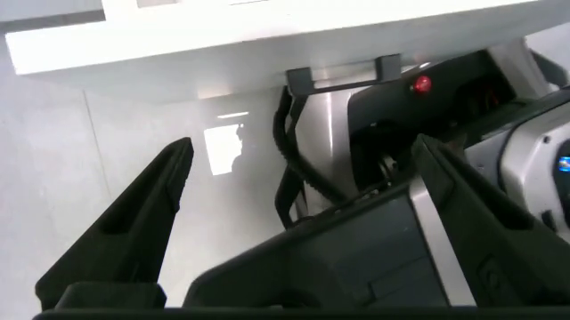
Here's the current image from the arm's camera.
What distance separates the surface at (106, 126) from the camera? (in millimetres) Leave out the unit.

706

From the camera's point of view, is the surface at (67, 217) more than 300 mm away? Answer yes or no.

yes

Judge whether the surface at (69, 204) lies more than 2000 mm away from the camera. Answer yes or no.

no

